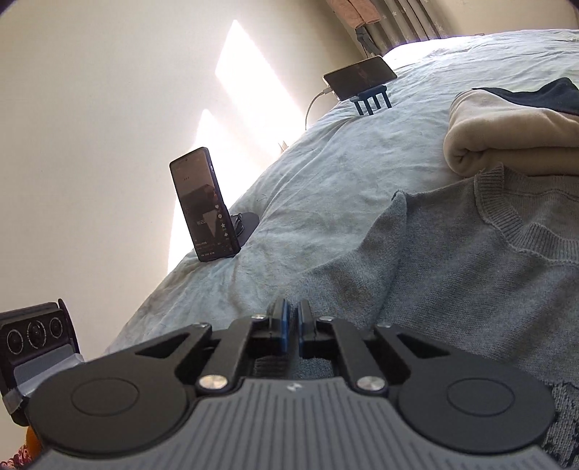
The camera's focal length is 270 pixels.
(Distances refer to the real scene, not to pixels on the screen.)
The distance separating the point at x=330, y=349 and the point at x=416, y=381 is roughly 3.9 centimeters.
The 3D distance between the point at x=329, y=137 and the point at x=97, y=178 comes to 84.1 centimeters.
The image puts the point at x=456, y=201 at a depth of 20.1 centimeters.
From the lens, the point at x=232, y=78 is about 115.5 centimeters away.
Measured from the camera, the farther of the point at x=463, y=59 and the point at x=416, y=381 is the point at x=463, y=59.
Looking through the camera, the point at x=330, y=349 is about 8.7 centimeters away.
